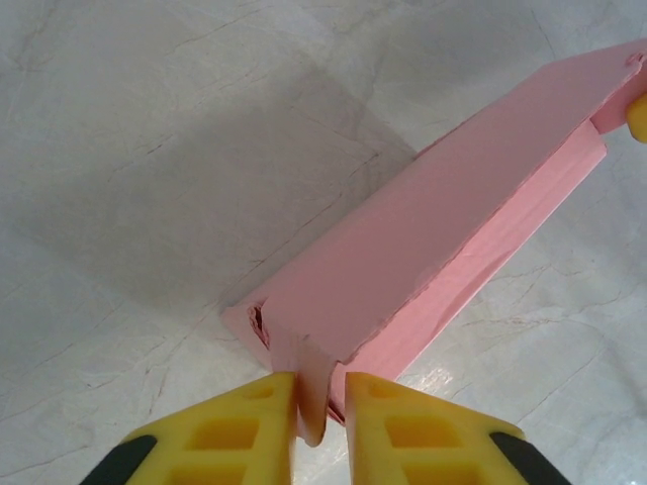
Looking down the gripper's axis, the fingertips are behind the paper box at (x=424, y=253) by 1.4 centimeters.
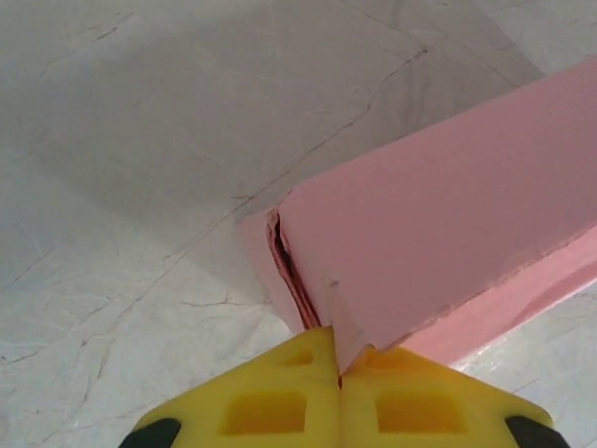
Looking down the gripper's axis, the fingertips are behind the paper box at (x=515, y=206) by 1.1 centimeters.
